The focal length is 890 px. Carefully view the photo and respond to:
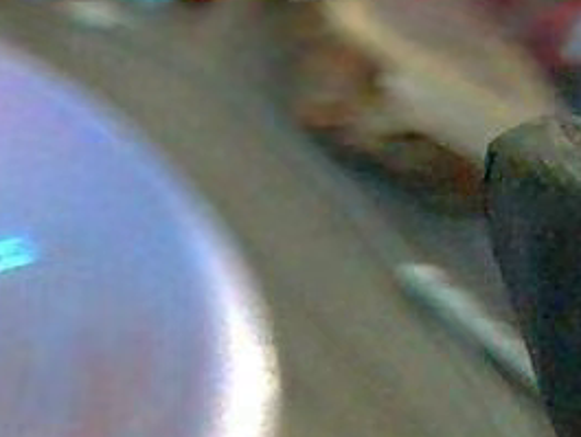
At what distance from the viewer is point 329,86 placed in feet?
1.45

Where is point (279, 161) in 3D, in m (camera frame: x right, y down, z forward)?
(-0.006, -0.027, 0.423)

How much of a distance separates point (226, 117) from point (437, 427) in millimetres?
166

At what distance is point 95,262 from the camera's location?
213 millimetres

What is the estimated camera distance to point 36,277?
21.1 cm

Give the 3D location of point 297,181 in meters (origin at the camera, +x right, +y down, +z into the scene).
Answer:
(0.002, -0.018, 0.420)

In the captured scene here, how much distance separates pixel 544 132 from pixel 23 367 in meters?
0.14

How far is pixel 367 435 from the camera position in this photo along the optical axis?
31.3 centimetres

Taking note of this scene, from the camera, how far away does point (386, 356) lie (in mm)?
357

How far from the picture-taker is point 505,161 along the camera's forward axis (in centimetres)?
10.1

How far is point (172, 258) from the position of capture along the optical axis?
0.21m

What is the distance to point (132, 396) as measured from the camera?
202mm

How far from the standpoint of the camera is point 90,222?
21.3cm

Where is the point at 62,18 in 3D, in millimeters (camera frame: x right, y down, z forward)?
(-104, -91, 391)
